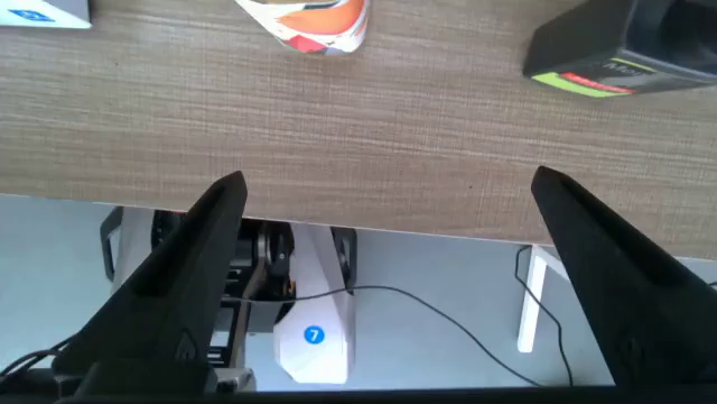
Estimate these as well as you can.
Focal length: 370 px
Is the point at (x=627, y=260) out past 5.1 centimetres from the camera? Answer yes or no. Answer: yes
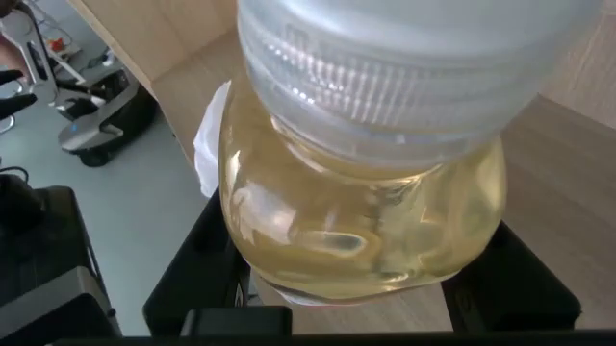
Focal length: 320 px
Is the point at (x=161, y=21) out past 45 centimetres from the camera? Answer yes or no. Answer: yes
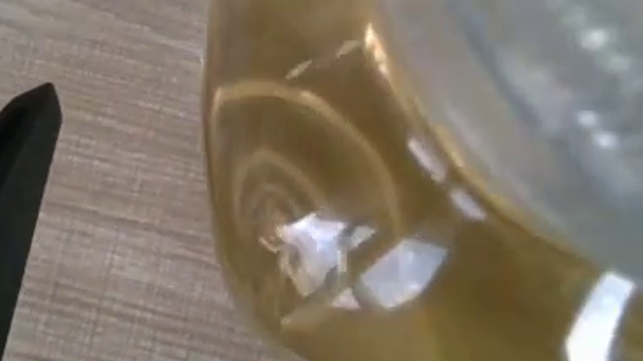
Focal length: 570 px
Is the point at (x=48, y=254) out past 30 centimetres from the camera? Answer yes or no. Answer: no
